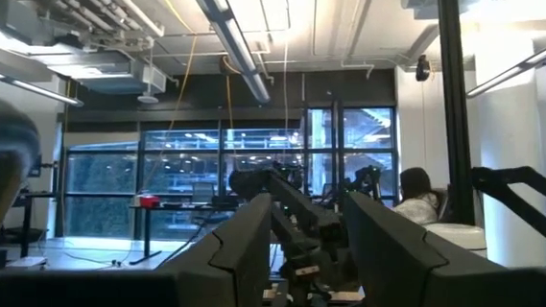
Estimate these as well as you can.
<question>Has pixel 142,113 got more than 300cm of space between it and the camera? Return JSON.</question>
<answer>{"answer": true}</answer>
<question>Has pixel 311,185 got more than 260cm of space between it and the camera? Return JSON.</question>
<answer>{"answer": true}</answer>
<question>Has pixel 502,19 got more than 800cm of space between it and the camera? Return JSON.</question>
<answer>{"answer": false}</answer>
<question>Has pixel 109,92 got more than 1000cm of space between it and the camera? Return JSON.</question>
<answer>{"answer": false}</answer>
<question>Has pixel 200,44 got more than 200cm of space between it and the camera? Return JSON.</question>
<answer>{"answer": true}</answer>
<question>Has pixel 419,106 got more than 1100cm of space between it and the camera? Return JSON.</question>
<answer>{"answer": false}</answer>
